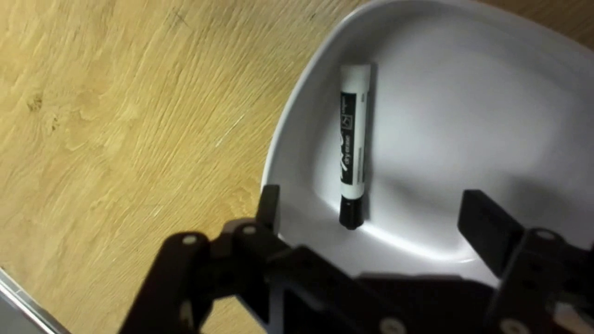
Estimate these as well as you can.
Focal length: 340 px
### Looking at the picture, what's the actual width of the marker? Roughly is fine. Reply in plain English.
Maybe 17 millimeters.

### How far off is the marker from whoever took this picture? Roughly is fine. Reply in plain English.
Approximately 226 millimeters.

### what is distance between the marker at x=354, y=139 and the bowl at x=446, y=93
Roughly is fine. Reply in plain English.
62 millimeters or so.

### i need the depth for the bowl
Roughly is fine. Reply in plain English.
Close to 210 millimeters.

